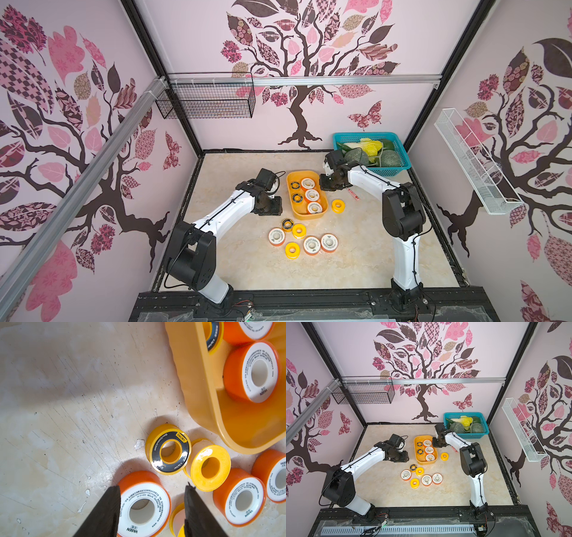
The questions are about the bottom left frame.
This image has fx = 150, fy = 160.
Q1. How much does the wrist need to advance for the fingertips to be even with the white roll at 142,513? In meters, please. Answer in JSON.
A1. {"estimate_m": 0.048}

